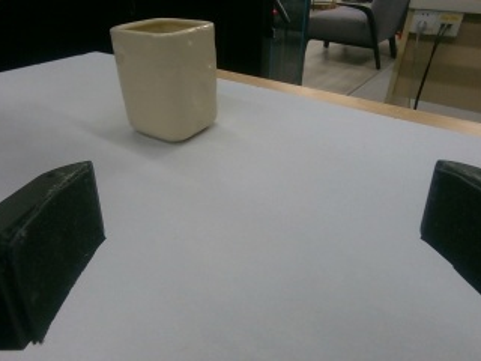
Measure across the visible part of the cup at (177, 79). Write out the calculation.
Real size ≈ 9.7 cm
Endpoints: (121, 83), (217, 77)
Size in pixels = √((217 − 121)² + (83 − 77)²) = 96 px
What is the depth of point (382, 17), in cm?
304.6
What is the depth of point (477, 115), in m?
1.346
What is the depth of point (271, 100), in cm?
45.5
